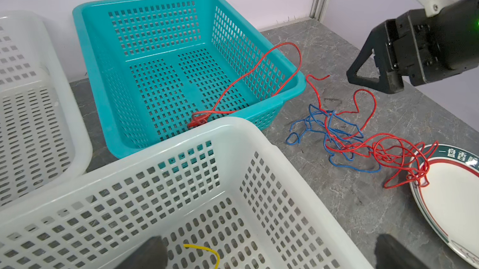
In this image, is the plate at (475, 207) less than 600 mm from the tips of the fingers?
yes
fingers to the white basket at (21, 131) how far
436 mm
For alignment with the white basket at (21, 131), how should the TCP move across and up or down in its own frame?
left by 366 mm / down by 62 mm
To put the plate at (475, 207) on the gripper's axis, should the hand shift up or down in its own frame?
down
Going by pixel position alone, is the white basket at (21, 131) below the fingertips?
no
